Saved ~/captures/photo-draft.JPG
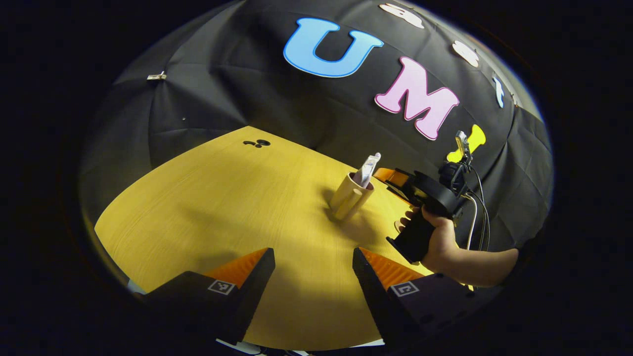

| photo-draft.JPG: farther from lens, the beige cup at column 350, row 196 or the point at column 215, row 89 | the point at column 215, row 89 |
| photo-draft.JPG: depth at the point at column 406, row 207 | 58.9 centimetres |
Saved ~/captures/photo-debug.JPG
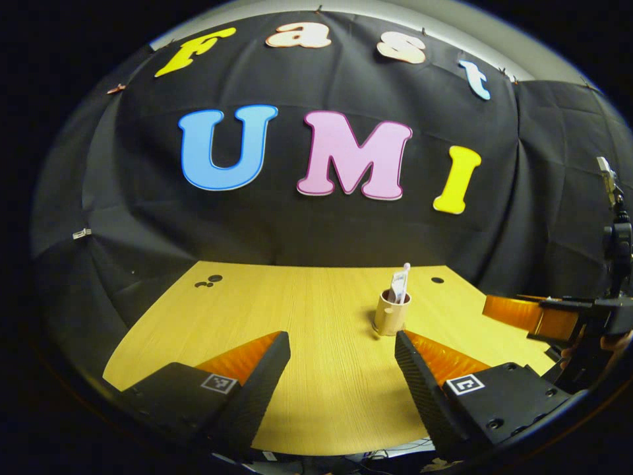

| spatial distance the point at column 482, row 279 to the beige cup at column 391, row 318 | 75.0 centimetres |
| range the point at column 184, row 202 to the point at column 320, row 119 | 55.0 centimetres |
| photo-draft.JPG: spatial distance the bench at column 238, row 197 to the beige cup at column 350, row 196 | 22.3 centimetres |
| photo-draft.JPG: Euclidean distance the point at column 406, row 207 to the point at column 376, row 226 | 30.4 centimetres |
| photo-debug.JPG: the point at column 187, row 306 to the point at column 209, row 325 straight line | 12.1 centimetres |
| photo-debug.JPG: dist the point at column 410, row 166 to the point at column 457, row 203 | 27.2 centimetres |
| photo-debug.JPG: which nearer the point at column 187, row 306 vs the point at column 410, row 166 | the point at column 187, row 306 |
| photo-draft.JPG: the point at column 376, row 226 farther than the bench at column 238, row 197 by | 10.2 centimetres |
